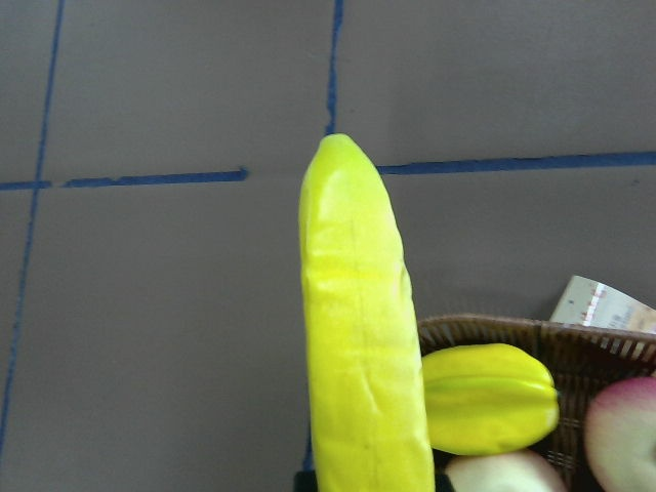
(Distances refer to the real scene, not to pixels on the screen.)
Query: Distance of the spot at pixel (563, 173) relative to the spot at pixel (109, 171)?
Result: 47.4cm
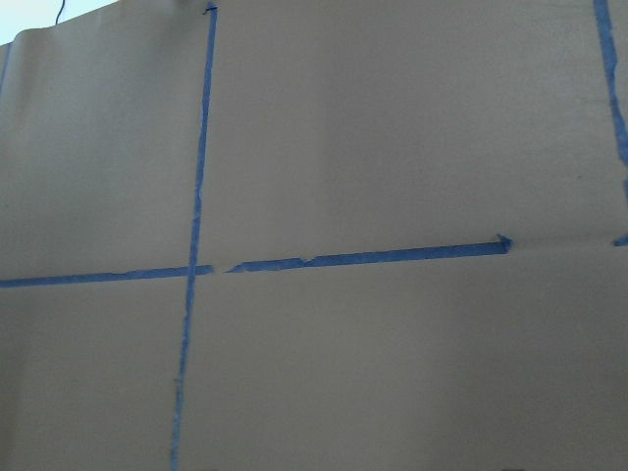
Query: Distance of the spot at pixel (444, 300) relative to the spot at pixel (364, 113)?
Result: 19.7cm
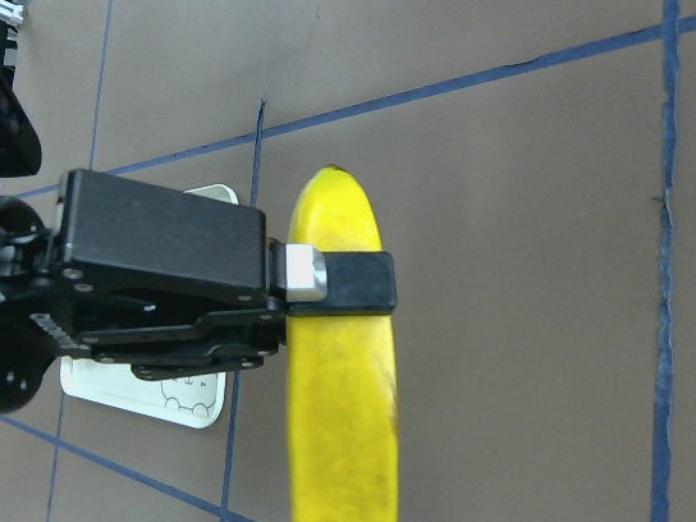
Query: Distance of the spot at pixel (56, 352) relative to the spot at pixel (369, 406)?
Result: 11.3cm
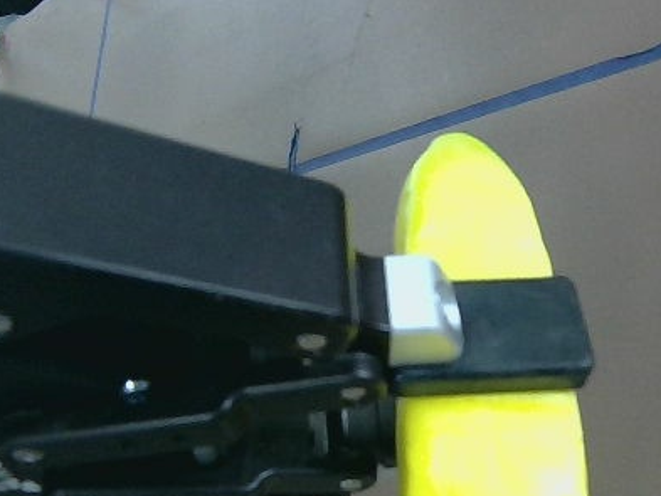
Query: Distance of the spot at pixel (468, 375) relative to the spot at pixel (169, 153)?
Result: 6.4cm
